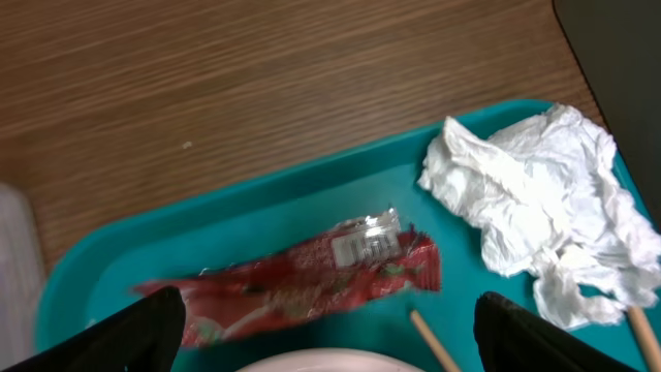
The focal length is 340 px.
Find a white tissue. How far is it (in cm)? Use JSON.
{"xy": [527, 181], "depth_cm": 15.0}
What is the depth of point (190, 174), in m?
0.193
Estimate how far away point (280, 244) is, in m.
0.182
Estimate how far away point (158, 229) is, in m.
0.177
